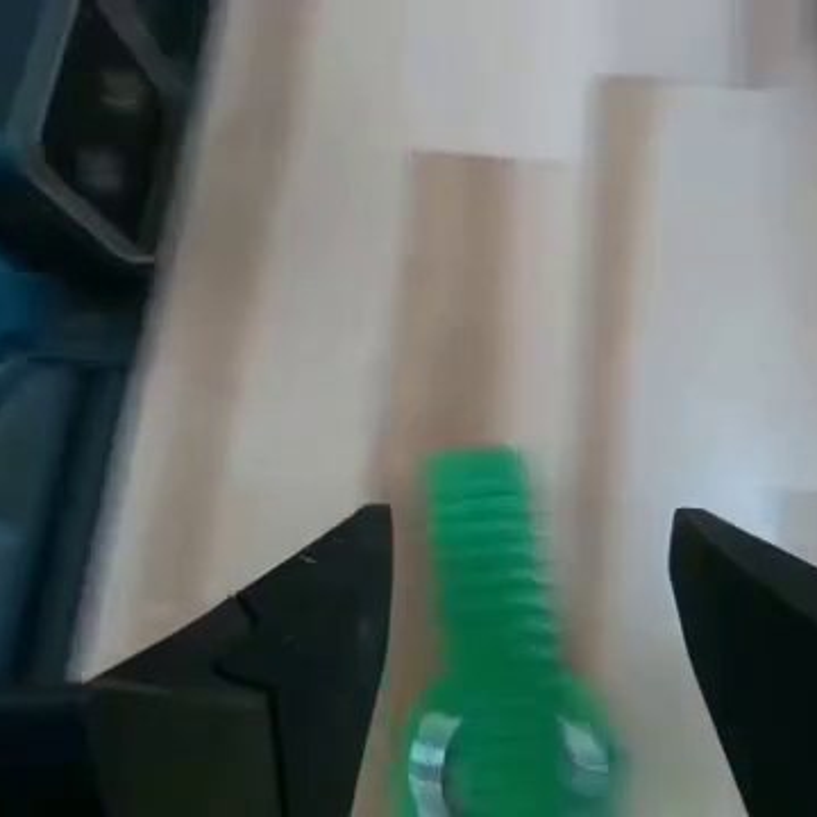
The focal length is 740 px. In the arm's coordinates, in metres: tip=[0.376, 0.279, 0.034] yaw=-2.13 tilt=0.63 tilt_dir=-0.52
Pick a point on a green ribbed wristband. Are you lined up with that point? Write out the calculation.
Green ribbed wristband: at (500, 641)
Where the gripper would land if it went straight down: (522, 554)
Offset right in the image ≈ -0.004 m
Offset up in the image ≈ -0.016 m
Image right, in the arm's axes = (cos(yaw), sin(yaw)) = (cos(-2.13), sin(-2.13)) = (-0.531, -0.848)
Image up, in the arm's axes = (-sin(yaw), cos(yaw)) = (0.848, -0.531)
Move = offset right × image right + offset up × image up = -0.004 × (-0.531, -0.848) + (-0.016) × (0.848, -0.531) = (-0.011, 0.012) m
New position = tip + move = (0.376, 0.279) + (-0.011, 0.012) = (0.365, 0.291) m
Distance to move = √((-0.011)² + 0.012²) = 0.016 m
Lined up (within 0.02 m)? 0.016 < 0.02, so yes
